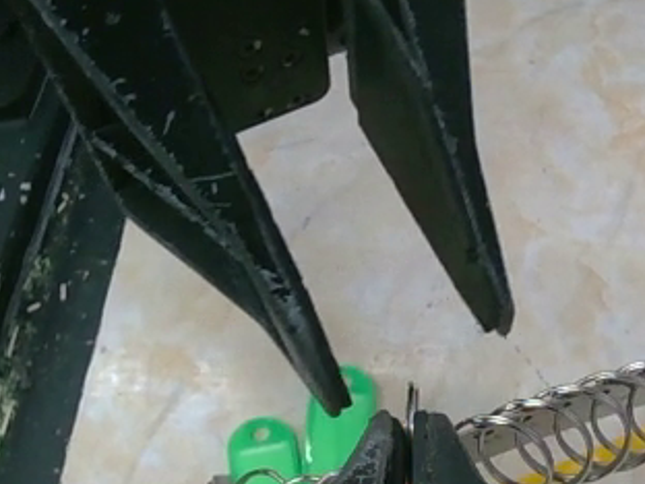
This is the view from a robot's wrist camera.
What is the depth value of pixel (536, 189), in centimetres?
31.7
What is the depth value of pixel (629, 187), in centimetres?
31.3
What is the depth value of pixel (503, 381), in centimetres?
27.0
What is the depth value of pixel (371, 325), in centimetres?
28.9
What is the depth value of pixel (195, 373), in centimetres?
28.6
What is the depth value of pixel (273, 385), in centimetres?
27.9
